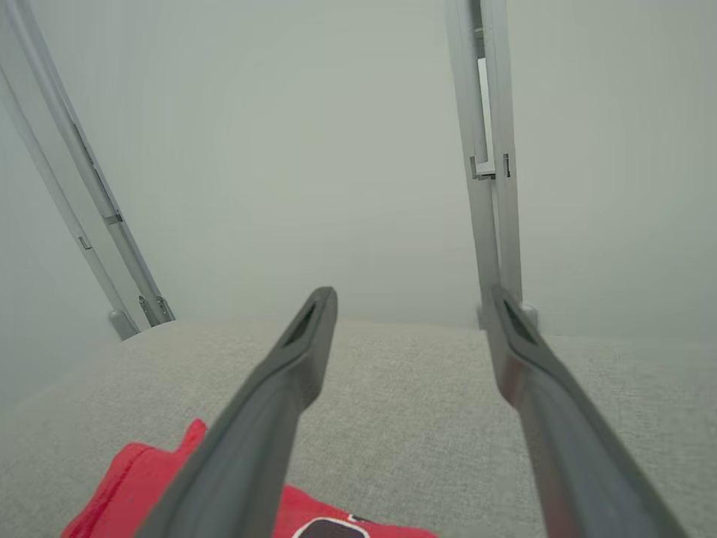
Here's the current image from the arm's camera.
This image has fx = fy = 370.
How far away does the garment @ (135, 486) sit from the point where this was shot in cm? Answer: 22.9 cm.
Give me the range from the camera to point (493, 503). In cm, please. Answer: 20.2 cm.
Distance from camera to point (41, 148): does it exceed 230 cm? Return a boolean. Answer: False
